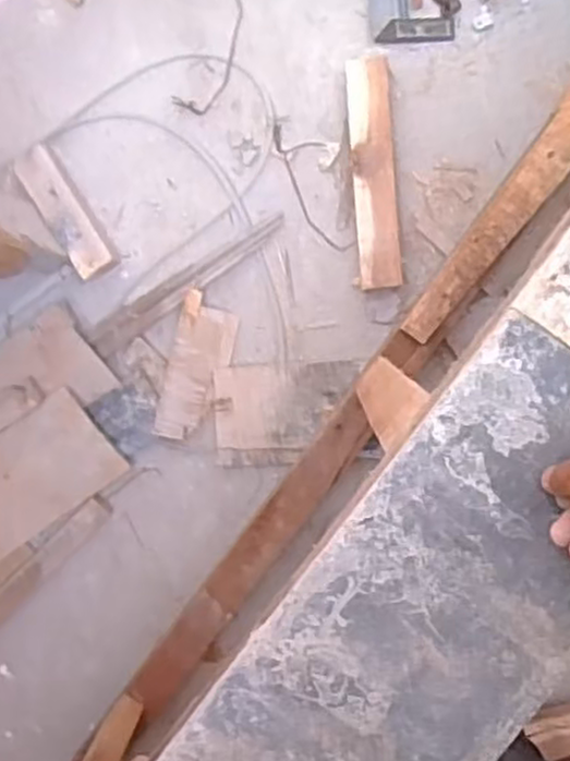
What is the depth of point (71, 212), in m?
1.127
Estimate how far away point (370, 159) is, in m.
1.093
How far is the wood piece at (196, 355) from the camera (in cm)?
116.1
